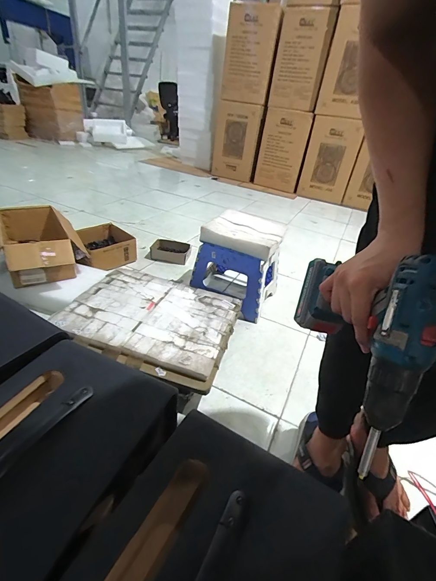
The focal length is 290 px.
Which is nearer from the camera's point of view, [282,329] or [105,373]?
[105,373]

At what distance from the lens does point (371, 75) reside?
0.307m

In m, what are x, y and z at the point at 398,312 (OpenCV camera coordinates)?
(0.182, 0.022, 0.290)

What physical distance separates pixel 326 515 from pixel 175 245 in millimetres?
1288

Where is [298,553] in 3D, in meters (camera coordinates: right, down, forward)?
(0.096, 0.314, 0.342)

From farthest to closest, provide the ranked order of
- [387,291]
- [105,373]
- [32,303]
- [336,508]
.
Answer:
[32,303] > [105,373] > [336,508] > [387,291]

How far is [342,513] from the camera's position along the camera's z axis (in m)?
0.375

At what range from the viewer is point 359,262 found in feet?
1.164

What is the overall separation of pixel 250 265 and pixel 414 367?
30.98 inches

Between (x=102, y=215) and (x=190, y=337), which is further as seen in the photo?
(x=102, y=215)

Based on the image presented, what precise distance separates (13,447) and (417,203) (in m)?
0.608

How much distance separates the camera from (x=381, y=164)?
337 millimetres

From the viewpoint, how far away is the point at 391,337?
0.949 feet

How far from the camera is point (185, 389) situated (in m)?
0.746

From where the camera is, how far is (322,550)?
346mm

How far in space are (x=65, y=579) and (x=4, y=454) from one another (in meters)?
0.175

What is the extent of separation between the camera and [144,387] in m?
0.525

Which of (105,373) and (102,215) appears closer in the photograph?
(105,373)

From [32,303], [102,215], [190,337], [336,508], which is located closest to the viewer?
[336,508]

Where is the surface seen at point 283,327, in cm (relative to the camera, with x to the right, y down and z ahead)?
(25.2, 14.3, 109.8)

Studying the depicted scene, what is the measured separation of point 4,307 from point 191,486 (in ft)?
1.808

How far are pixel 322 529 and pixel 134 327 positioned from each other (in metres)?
0.648

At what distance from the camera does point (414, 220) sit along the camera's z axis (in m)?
0.333
